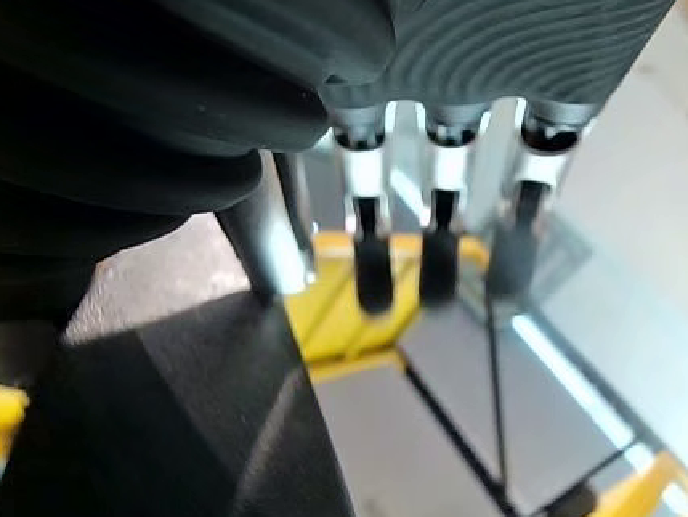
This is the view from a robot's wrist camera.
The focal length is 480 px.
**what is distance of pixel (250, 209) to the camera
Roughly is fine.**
~0.10 m

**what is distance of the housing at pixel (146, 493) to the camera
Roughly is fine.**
~0.06 m

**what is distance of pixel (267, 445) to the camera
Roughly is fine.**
~0.08 m

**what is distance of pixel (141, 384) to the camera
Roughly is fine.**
~0.07 m

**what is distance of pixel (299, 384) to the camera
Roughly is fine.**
~0.09 m

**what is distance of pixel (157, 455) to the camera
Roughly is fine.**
~0.07 m

